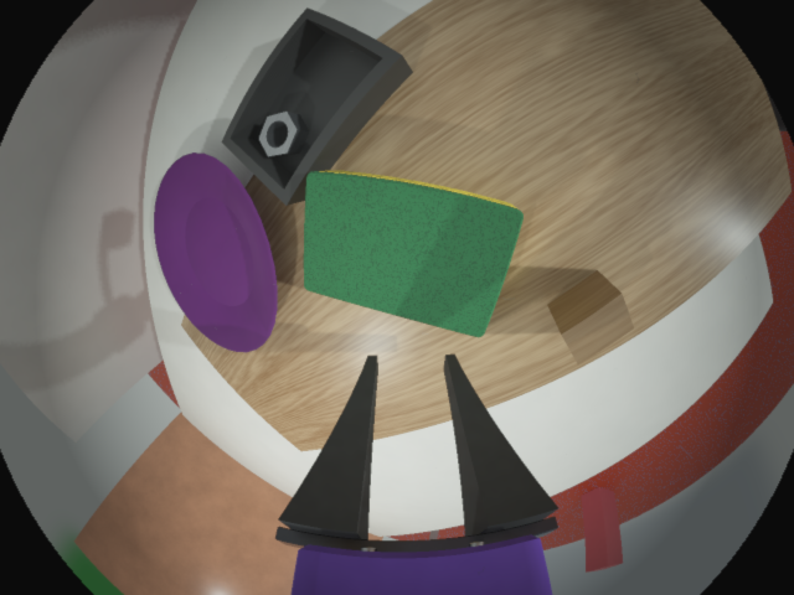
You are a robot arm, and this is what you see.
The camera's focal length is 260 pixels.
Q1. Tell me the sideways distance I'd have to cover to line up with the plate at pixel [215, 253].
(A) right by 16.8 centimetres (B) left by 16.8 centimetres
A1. (B)

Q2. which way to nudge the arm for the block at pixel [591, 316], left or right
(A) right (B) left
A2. (A)

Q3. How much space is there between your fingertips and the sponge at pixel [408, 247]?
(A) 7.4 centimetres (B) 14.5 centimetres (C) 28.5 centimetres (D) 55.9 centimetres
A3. (A)

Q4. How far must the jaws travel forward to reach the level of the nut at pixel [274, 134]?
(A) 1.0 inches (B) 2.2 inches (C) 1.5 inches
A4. (C)

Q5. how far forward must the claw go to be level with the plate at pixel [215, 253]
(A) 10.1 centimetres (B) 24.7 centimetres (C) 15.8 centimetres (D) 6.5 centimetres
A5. (D)

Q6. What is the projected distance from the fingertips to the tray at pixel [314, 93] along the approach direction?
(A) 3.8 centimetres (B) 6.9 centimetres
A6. (A)

